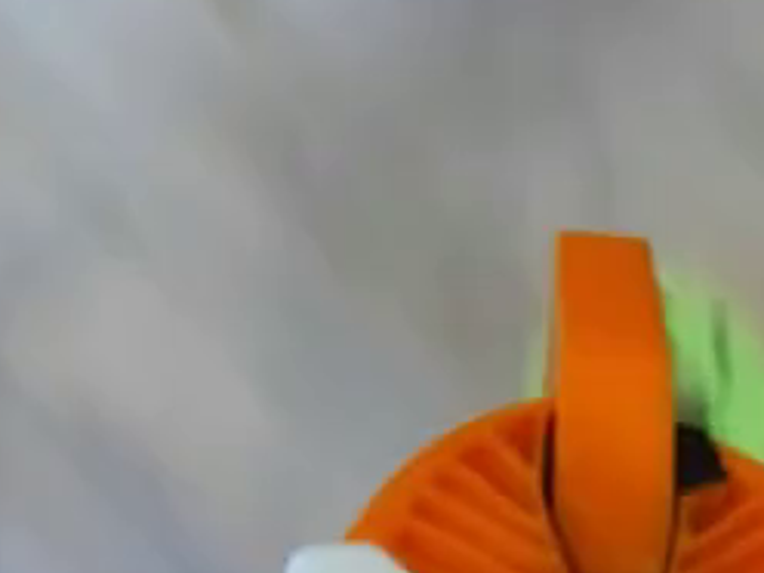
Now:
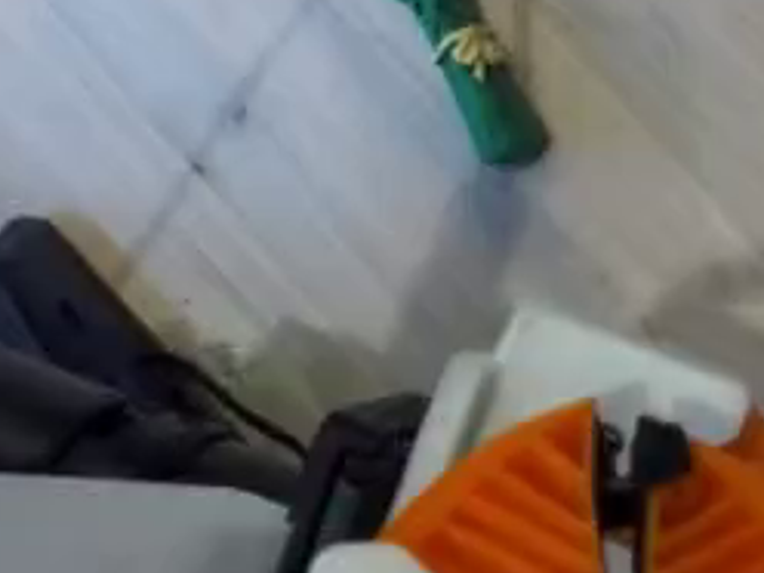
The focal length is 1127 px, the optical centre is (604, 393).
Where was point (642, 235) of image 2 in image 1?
[14, 255]
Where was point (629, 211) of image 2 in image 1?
[1, 235]
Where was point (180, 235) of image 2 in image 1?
out of view
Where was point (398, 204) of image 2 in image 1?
out of view
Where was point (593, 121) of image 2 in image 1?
out of view
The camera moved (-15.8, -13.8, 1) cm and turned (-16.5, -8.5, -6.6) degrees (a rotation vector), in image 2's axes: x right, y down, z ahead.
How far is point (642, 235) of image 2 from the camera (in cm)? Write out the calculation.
In image 1: (14, 255)
Lens distortion: small
Corrected for the turn = (14, 255) rotated by (16.5, 8.5, 6.6) degrees = (212, -137)
Parallax in x = 212 - 642 = -430 px
Pixels from centre = 212 - 604 = -392 px
Depth = (focal length * move right - pixels from centre * move ahead) / parallax = (1127 * (-15.8) - (-392) * 1) / (-430) = (-17806.6 - (-392)) / (-430) = -17414.6 / (-430) = 40.5 cm
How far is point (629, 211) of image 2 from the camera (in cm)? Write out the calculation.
In image 1: (1, 235)
Lens distortion: small
Corrected for the turn = (1, 235) rotated by (16.5, 8.5, 6.6) degrees = (199, -160)
Parallax in x = 199 - 629 = -430 px
Pixels from centre = 199 - 604 = -405 px
Depth = (focal length * move right - pixels from centre * move ahead) / parallax = (1127 * (-15.8) - (-405) * 1) / (-430) = (-17806.6 - (-405)) / (-430) = -17401.6 / (-430) = 40.5 cm
